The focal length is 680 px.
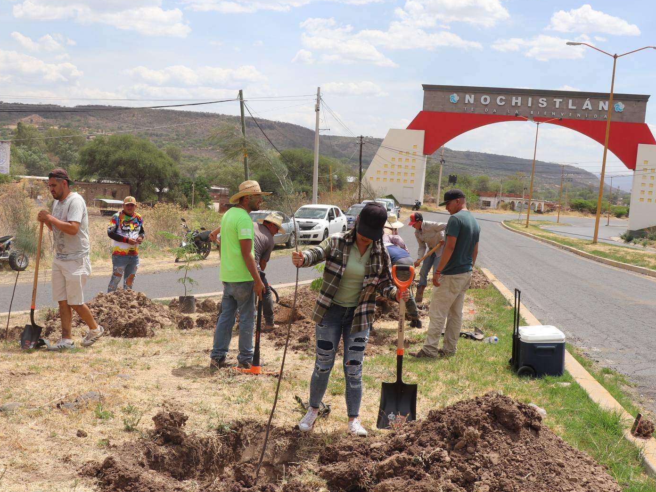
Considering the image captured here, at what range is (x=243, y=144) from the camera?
3073 centimetres

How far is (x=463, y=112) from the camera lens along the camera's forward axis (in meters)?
42.8

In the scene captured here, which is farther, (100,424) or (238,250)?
(238,250)

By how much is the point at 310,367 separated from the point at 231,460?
2379 millimetres

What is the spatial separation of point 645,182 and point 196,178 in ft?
122

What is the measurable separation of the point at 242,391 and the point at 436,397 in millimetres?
1703

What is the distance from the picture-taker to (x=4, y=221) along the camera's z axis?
57.7ft

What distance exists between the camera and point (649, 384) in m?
7.44

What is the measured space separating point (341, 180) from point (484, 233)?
3478 centimetres

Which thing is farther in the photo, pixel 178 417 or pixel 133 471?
pixel 178 417

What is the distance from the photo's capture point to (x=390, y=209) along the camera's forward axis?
103 feet

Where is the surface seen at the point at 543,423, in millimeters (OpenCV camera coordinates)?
(1651, 1367, 5334)

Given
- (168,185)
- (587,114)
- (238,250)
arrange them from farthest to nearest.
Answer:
(168,185) > (587,114) > (238,250)

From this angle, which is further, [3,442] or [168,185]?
[168,185]

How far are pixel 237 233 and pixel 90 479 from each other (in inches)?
115

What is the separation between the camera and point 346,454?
441 centimetres

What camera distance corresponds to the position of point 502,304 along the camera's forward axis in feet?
38.6

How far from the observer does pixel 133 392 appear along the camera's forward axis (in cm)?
551

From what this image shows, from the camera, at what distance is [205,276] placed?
15.4m

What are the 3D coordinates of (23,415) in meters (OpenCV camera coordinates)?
(-2.22, 1.24, 4.75)

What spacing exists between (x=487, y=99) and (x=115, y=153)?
36.0m

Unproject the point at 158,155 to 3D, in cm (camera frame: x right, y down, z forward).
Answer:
(-1665, -889, 6546)

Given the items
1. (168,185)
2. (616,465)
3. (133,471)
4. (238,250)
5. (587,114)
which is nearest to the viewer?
(133,471)
